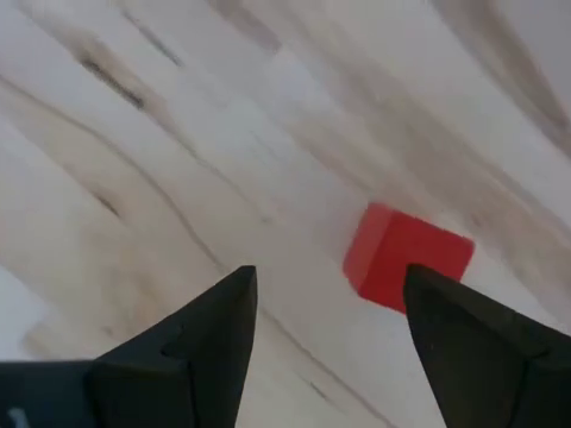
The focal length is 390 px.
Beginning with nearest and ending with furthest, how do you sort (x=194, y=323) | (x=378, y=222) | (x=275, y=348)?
(x=194, y=323) < (x=378, y=222) < (x=275, y=348)

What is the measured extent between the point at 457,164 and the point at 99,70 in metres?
0.134

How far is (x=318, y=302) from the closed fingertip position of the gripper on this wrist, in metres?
0.041

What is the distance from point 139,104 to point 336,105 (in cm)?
7.0

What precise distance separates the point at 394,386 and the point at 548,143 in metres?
0.112

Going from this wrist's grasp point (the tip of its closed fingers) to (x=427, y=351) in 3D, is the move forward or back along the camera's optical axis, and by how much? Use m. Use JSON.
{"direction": "back", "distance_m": 0.019}

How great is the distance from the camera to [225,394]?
7.6 centimetres

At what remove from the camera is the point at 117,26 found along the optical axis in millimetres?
135

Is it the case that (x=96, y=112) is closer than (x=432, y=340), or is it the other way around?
(x=432, y=340)

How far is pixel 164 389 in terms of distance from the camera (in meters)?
0.050

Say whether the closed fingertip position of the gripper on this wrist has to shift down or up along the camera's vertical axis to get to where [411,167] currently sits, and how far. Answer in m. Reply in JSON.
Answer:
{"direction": "up", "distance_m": 0.037}

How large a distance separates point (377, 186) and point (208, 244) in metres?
0.067

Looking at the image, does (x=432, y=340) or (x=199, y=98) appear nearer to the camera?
(x=432, y=340)

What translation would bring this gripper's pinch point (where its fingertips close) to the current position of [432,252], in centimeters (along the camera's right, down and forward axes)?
(3.1, -0.8, 0.7)

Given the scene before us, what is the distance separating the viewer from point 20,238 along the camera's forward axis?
14.3 centimetres

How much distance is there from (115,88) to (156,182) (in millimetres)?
36

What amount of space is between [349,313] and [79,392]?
0.402ft

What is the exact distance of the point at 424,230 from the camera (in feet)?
0.379

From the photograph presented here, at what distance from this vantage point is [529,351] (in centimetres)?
5.9

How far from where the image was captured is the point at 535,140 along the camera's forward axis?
5.52 inches

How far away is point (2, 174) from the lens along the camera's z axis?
5.53 inches

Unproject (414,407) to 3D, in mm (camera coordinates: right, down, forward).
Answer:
(53, 79, 153)

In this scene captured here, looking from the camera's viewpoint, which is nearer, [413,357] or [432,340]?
[432,340]

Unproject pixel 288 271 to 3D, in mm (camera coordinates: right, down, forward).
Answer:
(1, 22, 145)

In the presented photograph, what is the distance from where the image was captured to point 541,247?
0.145 meters

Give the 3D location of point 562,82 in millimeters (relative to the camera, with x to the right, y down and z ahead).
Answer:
(102, -49, 138)

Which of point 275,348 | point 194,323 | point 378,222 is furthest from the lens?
point 275,348
